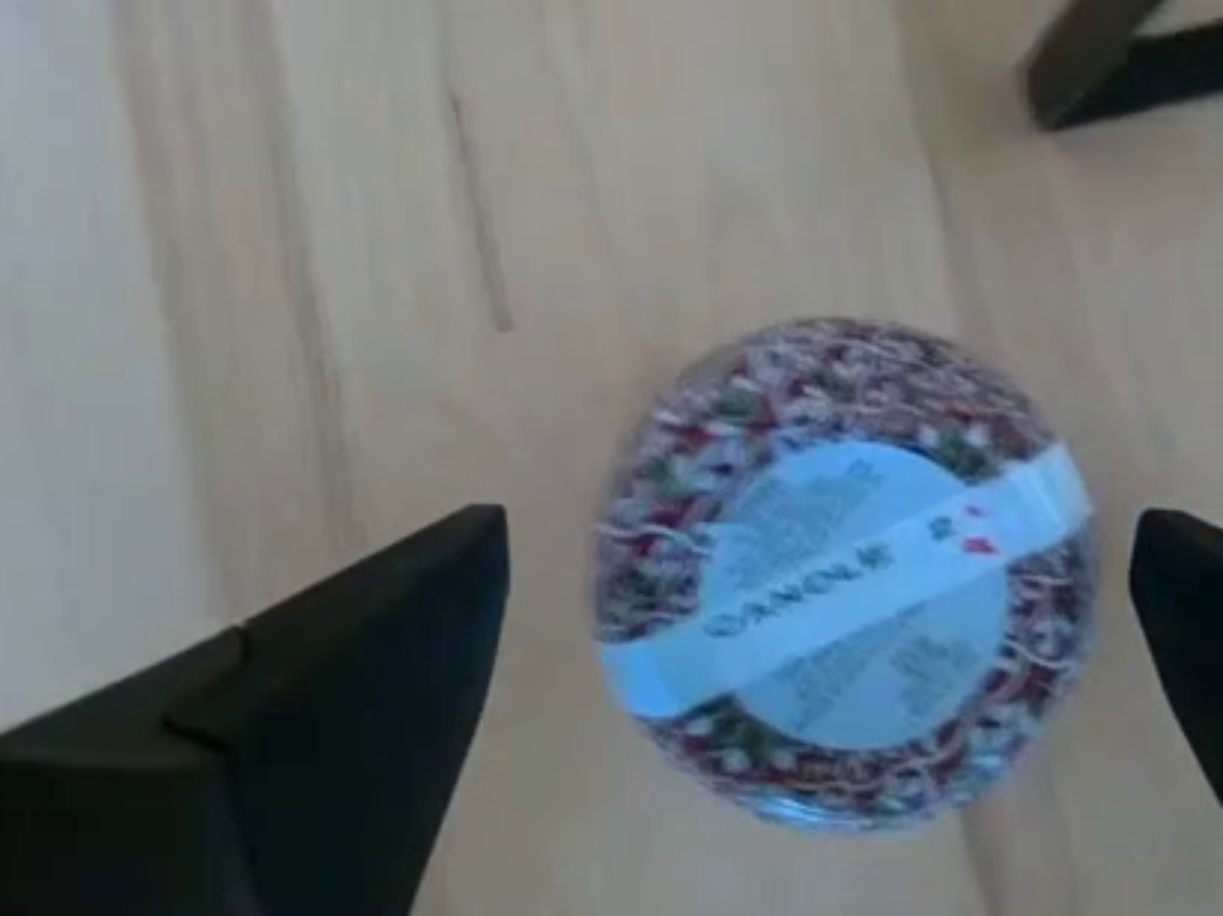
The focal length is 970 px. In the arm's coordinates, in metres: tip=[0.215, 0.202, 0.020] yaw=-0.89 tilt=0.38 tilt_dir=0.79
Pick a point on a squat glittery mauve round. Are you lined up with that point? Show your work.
Squat glittery mauve round: pixel (842, 431)
Spot straight below the gripper: (835, 549)
Gap right in the image ~ 0.001 m
Gap up in the image ~ 0.014 m
Image right, in the arm's axes = (cos(yaw), sin(yaw)) = (cos(-0.89), sin(-0.89)) = (0.629, -0.777)
Image up, in the arm's axes = (-sin(yaw), cos(yaw)) = (0.777, 0.629)
Move = gap right * image right + gap up * image up = 0.001 * (0.629, -0.777) + 0.014 * (0.777, 0.629) = (0.012, 0.008) m
Target = tip + move = (0.215, 0.202) + (0.012, 0.008) = (0.227, 0.210) m
Distance to move = sqrt(0.012**2 + 0.008**2) = 0.014 m
Lined up (within 0.02 m)? 0.014 < 0.02, so yes
